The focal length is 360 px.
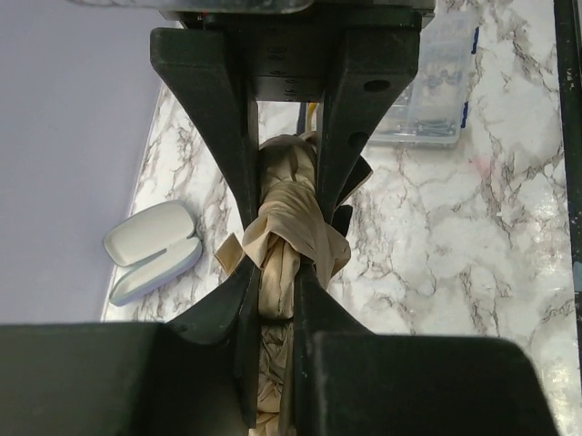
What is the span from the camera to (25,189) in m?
0.535

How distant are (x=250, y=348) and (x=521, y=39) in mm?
604

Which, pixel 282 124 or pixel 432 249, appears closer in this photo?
pixel 432 249

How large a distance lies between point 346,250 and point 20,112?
0.577 meters

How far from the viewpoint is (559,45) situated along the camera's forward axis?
1.576 feet

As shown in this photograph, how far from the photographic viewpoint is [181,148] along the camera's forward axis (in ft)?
2.276

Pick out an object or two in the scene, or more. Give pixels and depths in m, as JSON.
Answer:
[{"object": "marble table", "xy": [473, 254], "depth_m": 0.449}, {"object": "furled tan umbrella", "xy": [289, 213], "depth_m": 0.146}]

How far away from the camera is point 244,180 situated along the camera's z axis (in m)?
0.152

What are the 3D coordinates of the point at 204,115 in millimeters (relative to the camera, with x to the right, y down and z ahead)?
(-30, -36, 121)

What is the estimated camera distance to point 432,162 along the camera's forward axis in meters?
0.501

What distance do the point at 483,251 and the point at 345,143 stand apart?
1.260 ft

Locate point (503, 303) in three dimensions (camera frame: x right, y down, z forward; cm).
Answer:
(25.0, 9.7, 42.1)

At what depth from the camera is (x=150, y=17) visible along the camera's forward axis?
752 millimetres

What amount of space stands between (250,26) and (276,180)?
0.080 m

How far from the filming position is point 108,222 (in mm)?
669

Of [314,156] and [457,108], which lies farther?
[457,108]

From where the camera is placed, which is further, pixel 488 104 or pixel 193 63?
pixel 488 104

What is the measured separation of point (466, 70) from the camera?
516 millimetres
